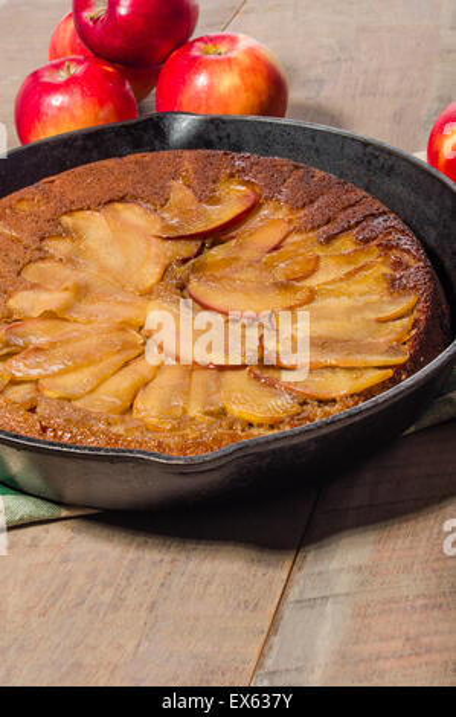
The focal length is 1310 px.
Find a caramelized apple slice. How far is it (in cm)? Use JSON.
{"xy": [324, 382], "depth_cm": 64.0}
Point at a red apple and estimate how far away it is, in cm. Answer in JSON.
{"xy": [223, 78], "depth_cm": 84.0}
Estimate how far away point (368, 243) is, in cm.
72.4
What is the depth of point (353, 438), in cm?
60.2
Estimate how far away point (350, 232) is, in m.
0.73
